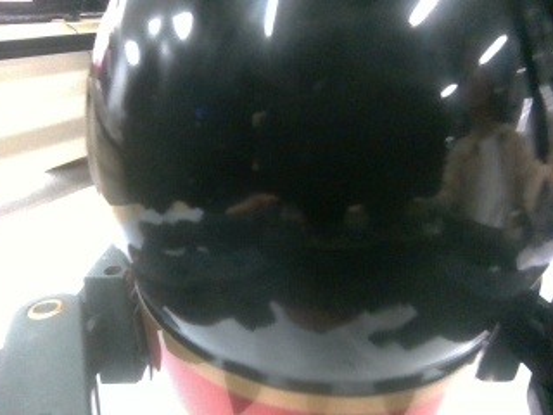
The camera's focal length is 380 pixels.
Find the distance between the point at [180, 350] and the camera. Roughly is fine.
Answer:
0.07 m
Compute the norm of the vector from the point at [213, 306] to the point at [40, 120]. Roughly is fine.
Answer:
1.56 m
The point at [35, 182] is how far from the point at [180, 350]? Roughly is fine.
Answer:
1.63 m
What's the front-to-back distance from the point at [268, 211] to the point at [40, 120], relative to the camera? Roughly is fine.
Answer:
1.28 m
